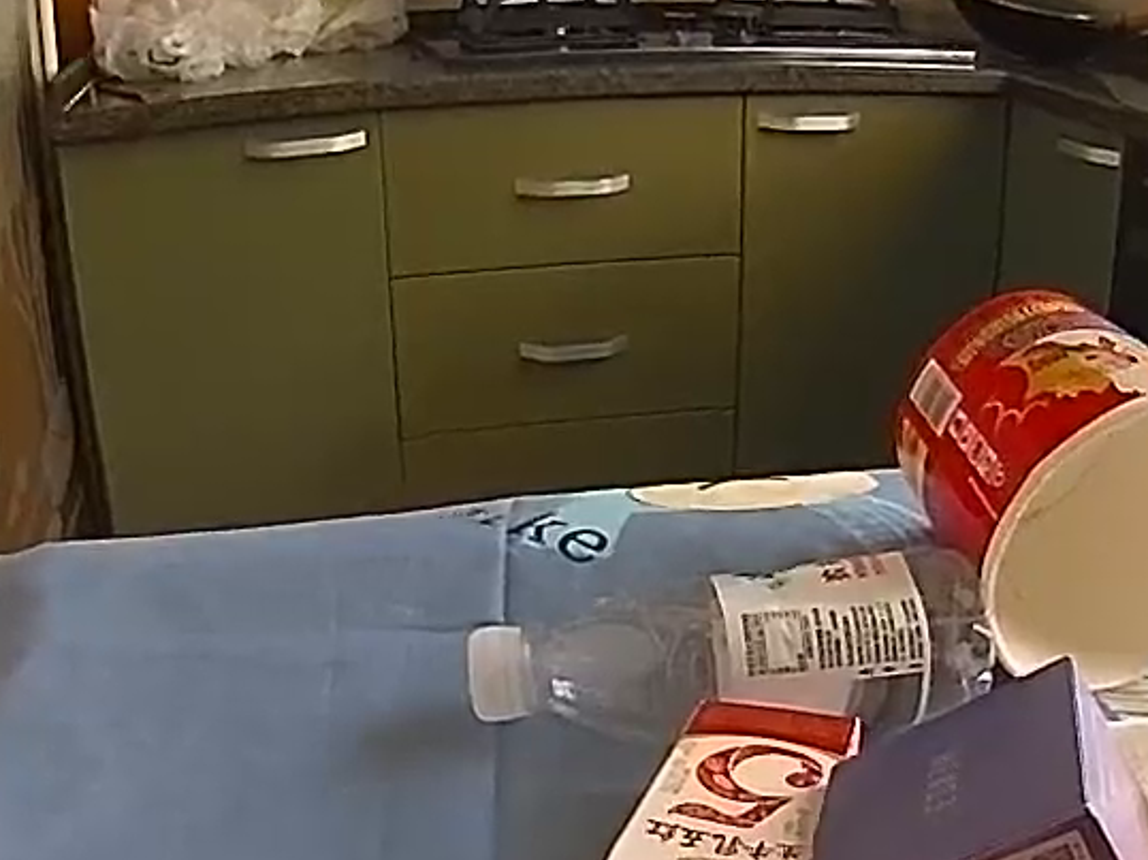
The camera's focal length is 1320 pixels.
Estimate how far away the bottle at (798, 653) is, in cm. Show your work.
Physical size ≈ 17.8 cm
Edge pixels: (473, 703), (983, 625)
Size in pixels = √((983 − 473)² + (703 − 625)²) = 516 px
Depth = focal length × physical size / size in pixels = 1320 × 17.8 / 516 = 45.5 cm
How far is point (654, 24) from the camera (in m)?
1.716
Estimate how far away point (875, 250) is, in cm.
169.8
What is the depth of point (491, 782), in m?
0.432
